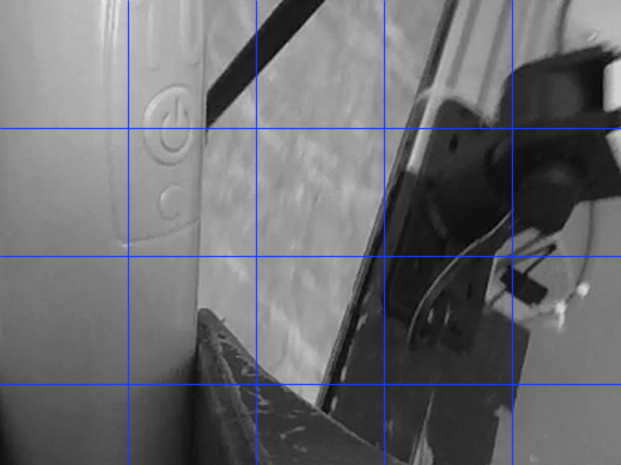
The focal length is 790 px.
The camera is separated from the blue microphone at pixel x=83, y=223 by 9.6 cm.
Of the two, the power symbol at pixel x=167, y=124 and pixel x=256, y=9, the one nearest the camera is the power symbol at pixel x=167, y=124.
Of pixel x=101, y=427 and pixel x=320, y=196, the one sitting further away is pixel x=320, y=196.
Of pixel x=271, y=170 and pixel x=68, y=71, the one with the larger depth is pixel x=271, y=170.
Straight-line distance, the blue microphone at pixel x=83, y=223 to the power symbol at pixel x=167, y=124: 1.6 cm.
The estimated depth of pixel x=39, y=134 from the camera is 9.3 cm.
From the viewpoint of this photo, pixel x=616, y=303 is 65.6 cm away.
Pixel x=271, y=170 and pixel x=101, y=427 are 43.9 cm apart.
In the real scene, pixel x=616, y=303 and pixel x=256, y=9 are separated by 35.0 cm, point to point.
